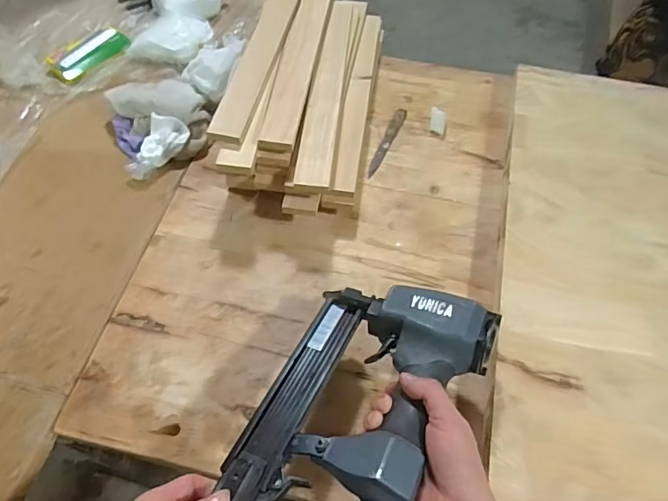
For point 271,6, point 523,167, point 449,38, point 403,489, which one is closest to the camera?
point 403,489

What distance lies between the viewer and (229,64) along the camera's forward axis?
69.7 centimetres

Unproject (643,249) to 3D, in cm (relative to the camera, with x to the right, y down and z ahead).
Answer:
(36.3, -0.1, 58.0)

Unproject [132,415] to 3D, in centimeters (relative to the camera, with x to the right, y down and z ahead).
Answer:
(-20.7, 16.9, 50.8)

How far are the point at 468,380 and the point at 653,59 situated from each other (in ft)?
2.041

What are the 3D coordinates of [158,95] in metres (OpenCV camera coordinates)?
(-0.245, -0.217, 0.690)

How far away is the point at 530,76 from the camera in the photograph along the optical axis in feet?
2.397

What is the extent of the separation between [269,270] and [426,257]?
193mm

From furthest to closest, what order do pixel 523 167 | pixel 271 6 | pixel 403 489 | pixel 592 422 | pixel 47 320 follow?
pixel 271 6 > pixel 523 167 > pixel 47 320 > pixel 592 422 > pixel 403 489

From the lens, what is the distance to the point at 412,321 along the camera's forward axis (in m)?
0.451

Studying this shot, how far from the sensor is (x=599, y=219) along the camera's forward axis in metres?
0.607

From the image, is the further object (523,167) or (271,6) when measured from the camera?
(271,6)

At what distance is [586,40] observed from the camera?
7.046ft

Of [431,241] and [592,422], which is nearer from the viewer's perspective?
[592,422]

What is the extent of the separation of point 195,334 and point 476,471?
1.074ft

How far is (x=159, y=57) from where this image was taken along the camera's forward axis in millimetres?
791

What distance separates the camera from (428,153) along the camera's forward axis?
2.310ft

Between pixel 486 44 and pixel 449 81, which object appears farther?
pixel 486 44

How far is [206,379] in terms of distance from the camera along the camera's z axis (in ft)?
1.738

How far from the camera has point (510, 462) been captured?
452 mm

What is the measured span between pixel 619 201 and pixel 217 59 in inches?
22.24

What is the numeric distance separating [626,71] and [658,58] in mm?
60

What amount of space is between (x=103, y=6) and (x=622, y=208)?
2.990ft
